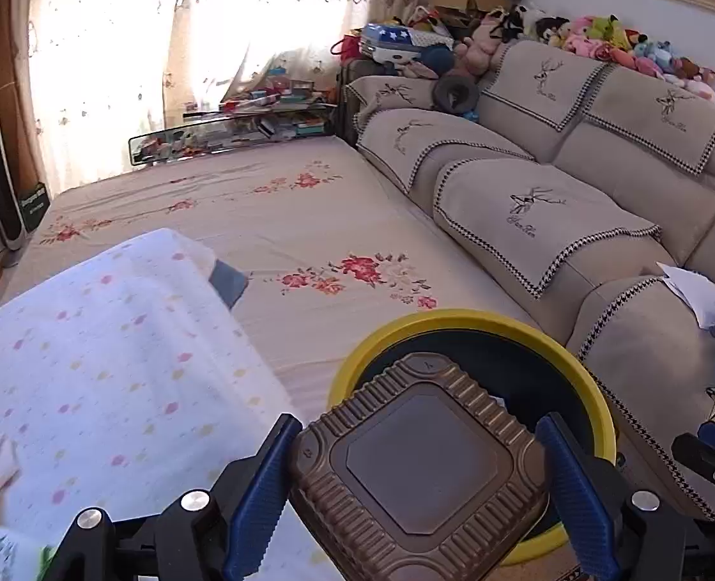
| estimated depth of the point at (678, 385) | 23 inches |
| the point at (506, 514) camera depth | 3 inches |
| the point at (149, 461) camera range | 7 inches |
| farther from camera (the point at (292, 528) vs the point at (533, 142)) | the point at (533, 142) |
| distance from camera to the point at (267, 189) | 66 inches |
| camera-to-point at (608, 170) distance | 48 inches |
